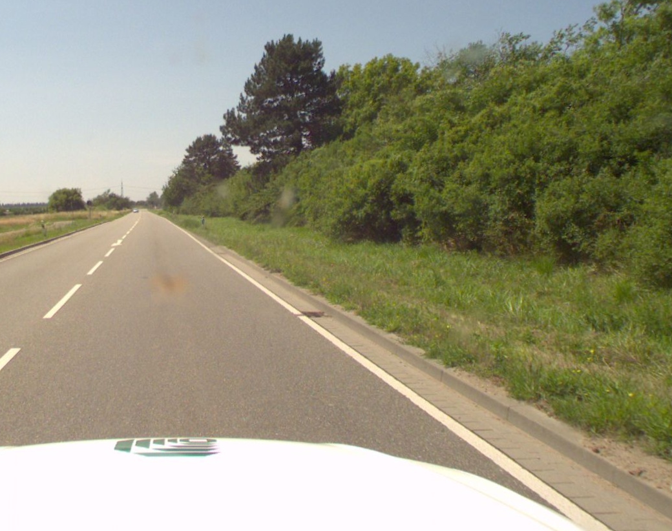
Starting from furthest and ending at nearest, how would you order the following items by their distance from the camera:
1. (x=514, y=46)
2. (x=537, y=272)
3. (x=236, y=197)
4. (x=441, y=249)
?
(x=236, y=197) > (x=514, y=46) > (x=441, y=249) > (x=537, y=272)

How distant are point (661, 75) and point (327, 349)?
32.0 feet

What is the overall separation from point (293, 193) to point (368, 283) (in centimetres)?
2283

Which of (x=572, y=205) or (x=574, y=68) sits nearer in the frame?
(x=572, y=205)

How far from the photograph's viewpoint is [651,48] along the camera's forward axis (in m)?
18.6

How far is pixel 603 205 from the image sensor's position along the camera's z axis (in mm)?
12463

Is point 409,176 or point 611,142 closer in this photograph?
point 611,142

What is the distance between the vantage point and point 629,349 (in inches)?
270

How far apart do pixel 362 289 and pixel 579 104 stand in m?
9.86

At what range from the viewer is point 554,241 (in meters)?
13.1

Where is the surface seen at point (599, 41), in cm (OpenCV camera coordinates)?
(764, -689, 2167)

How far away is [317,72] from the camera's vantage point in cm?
4486

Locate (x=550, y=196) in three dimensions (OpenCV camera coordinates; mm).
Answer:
(3766, -1329, 13282)

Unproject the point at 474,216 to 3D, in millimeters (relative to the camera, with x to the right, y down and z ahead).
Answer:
(2820, -1130, 15292)

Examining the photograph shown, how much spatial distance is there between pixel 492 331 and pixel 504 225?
704cm

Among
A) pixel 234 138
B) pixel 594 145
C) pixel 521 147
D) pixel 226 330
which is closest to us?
pixel 226 330

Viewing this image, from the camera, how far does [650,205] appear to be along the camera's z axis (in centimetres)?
1038

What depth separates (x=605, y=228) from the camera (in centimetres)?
1231

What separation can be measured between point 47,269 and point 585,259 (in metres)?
12.4

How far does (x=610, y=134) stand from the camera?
1375 cm

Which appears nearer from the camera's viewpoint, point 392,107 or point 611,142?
point 611,142

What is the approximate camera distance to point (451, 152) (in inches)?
671

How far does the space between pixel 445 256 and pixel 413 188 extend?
3002mm
